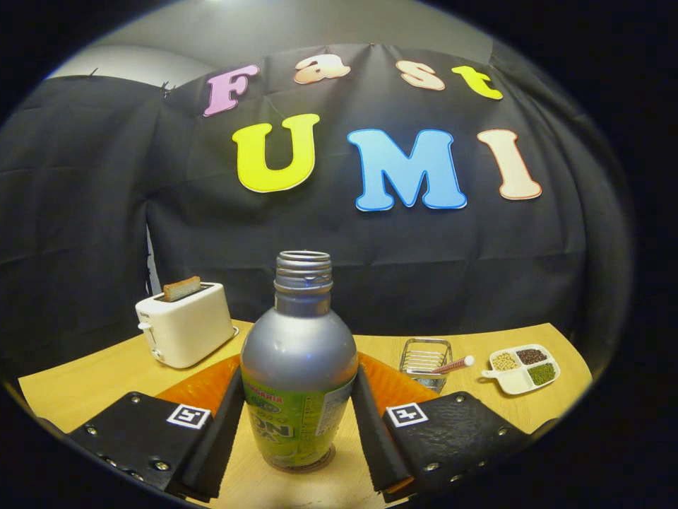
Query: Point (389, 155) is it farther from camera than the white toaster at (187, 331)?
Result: yep
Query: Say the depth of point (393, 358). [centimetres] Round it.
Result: 42 cm
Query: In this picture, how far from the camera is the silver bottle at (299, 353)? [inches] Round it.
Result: 4 in
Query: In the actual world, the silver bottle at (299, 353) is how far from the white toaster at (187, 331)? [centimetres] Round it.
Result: 42 cm
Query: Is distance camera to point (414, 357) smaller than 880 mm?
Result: yep
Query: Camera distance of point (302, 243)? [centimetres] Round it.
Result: 65 cm
